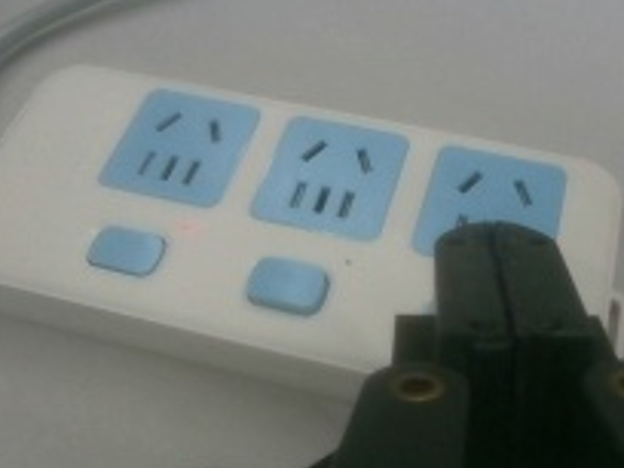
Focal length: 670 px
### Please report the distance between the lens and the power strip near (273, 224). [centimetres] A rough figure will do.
17 cm

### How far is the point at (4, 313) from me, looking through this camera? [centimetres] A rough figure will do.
20 cm

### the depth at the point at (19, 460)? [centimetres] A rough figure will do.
18 cm

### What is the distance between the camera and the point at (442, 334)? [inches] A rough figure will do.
3 in

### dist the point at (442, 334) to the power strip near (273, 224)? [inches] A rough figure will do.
4 in

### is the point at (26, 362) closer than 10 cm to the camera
Nope

